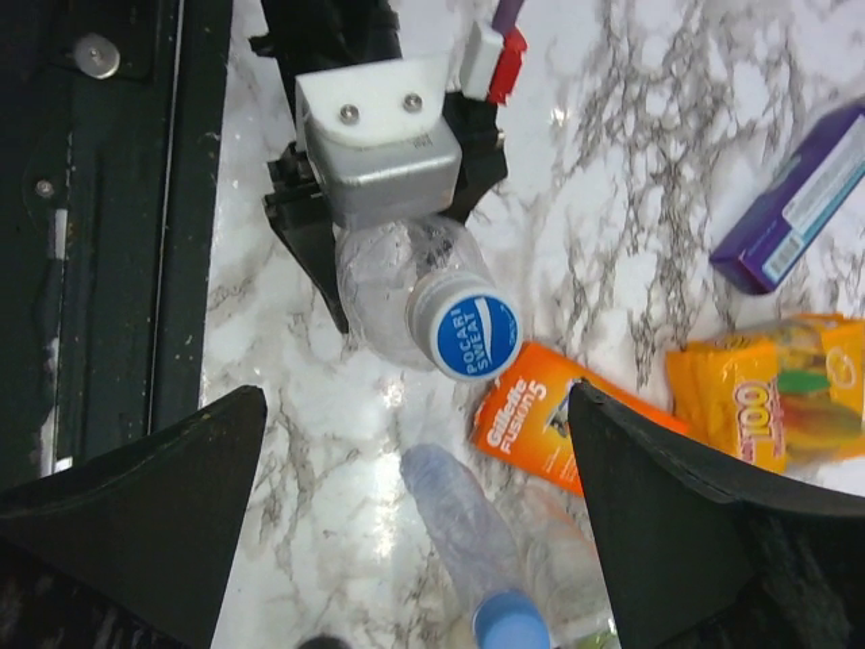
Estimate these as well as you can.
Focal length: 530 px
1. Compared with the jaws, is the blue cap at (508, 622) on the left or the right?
right
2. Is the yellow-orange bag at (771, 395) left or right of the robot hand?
right
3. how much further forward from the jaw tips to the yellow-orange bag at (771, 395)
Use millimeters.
153
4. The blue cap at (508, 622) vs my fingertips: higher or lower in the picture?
lower
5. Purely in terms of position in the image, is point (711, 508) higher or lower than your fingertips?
lower
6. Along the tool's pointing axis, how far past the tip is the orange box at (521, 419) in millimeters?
144
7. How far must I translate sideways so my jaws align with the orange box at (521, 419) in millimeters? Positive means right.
78
